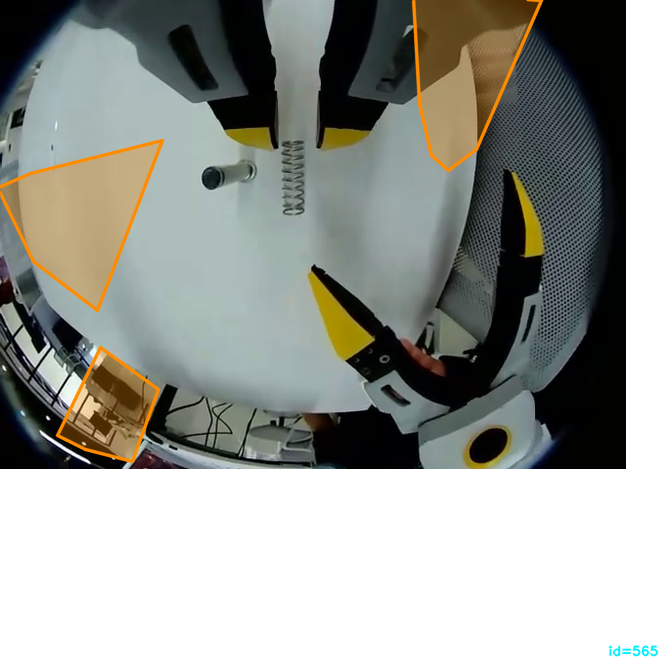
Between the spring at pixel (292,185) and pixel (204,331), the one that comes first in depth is the spring at pixel (292,185).
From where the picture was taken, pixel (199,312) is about 19.4cm away.
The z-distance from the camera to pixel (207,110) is 12.3cm.
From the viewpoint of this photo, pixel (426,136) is 12.7cm away.
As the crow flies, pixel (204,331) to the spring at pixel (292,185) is 19.4cm.
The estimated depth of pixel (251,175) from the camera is 14.2cm.
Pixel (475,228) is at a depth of 16.3cm.
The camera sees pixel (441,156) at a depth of 13.3cm.
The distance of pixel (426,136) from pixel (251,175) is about 13.9cm.
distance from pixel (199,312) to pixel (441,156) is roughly 27.6cm
